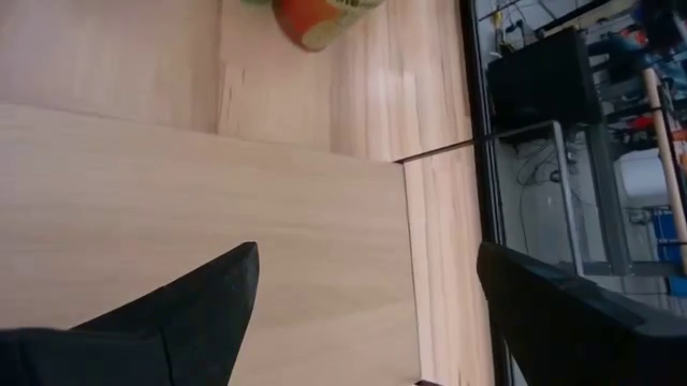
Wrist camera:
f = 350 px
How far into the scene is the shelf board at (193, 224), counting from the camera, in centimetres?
20.7

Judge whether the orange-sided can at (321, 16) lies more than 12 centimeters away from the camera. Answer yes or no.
yes

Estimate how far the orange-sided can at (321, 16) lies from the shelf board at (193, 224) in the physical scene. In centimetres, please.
20.6

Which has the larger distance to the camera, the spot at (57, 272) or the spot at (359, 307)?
spot at (359, 307)

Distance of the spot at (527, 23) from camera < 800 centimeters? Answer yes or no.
yes

